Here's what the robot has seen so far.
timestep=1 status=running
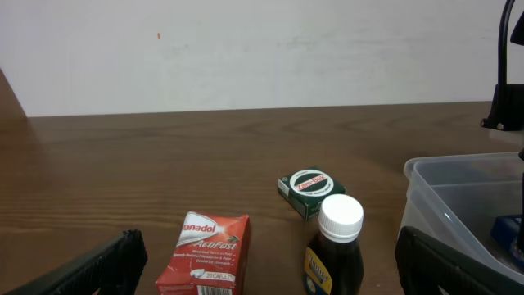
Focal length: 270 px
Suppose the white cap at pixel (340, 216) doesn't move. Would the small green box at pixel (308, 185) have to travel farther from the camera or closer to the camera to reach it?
closer
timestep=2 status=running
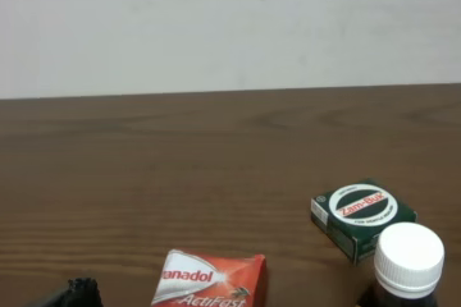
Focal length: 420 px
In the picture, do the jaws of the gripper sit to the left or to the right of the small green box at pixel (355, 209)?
left
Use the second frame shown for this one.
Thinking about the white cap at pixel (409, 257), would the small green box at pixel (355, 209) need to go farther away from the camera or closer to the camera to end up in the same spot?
closer
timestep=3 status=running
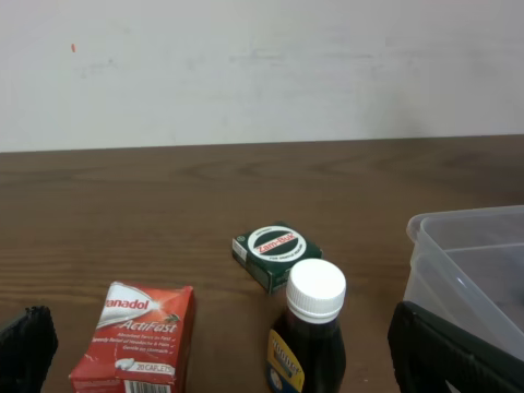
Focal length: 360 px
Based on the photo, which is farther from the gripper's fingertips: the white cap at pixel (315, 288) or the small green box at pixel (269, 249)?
small green box
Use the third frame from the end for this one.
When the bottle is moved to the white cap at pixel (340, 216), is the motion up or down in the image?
up
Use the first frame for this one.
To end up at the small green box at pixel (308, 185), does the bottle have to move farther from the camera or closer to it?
farther
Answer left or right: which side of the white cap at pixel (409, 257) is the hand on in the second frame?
left
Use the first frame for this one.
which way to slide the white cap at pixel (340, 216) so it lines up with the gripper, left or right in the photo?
left
